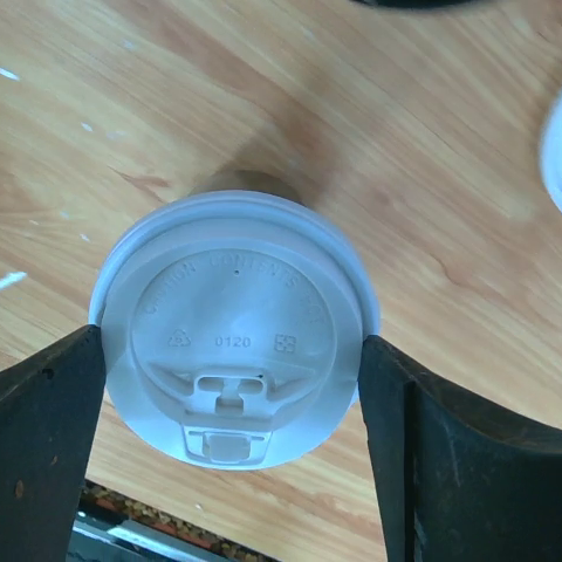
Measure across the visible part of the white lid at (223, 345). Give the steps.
Real span: about 8.5 cm
Edge pixels: (186, 460), (273, 196)
Span in the image = sqrt((273 - 186)^2 + (460 - 196)^2) = 278 px
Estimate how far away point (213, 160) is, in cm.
23.2
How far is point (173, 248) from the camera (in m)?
0.130
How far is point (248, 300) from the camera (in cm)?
13.6
